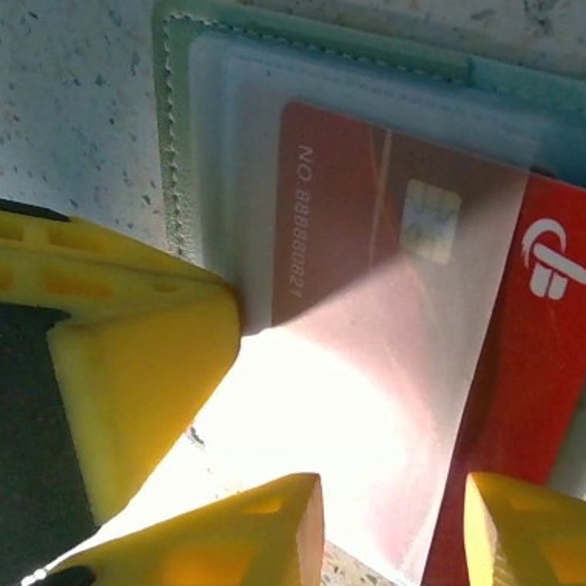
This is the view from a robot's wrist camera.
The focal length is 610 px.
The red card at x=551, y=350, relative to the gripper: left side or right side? right
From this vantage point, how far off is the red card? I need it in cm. 8.3
